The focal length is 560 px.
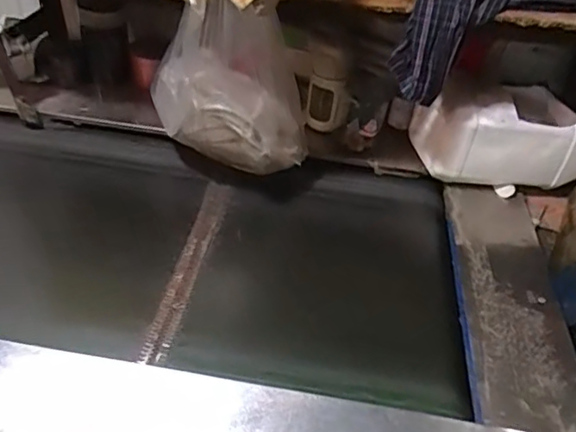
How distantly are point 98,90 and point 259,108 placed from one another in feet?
1.25

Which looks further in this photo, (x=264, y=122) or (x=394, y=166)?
(x=394, y=166)

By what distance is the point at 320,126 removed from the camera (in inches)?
42.36

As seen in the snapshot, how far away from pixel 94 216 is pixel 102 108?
18.9 centimetres

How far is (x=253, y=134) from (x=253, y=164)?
0.252ft

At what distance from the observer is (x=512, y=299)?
73.8cm

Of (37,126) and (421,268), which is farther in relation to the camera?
(37,126)

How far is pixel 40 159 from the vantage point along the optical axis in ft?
3.06

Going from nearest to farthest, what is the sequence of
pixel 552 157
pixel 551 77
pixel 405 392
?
pixel 405 392 → pixel 552 157 → pixel 551 77

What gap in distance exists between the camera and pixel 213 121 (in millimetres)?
798

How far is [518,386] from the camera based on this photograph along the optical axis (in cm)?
62.1

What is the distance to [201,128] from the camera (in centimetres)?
81.6

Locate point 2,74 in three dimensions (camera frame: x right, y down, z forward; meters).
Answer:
(-0.508, -0.250, 1.021)

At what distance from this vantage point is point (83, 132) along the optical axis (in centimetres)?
97.2

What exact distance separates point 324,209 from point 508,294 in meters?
0.30

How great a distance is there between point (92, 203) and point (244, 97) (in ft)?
1.06

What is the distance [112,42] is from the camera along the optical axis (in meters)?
0.99

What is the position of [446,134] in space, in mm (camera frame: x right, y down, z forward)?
(252, -128, 906)

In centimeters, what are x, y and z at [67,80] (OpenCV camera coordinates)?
(-43.1, -26.4, 112.2)

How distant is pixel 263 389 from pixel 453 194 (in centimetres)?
52.3

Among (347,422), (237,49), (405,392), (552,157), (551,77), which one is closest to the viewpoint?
(347,422)

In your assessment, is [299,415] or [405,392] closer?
[299,415]

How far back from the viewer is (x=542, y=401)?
1.992 feet
